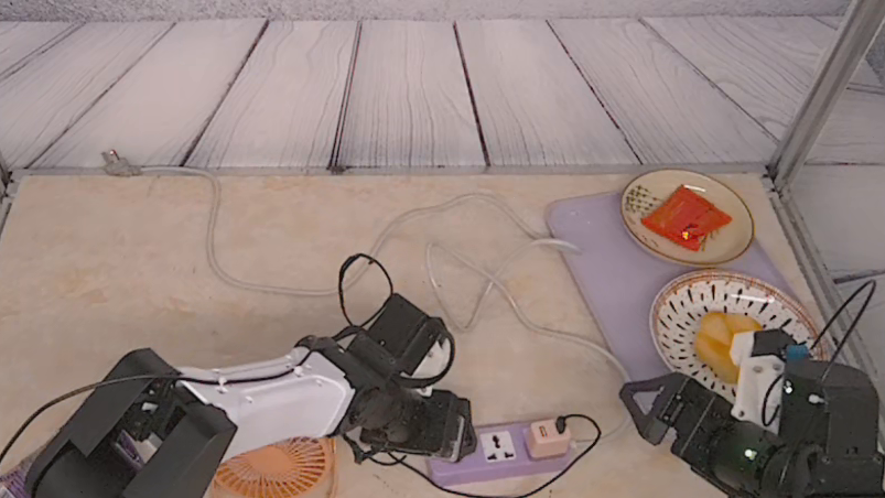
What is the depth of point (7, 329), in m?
1.07
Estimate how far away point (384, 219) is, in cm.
118.1
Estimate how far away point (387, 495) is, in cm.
91.1
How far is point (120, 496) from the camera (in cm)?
51.5
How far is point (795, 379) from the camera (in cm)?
63.0
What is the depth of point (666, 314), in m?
1.04
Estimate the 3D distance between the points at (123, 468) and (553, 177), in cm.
87.6
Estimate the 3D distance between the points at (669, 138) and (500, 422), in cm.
53.8
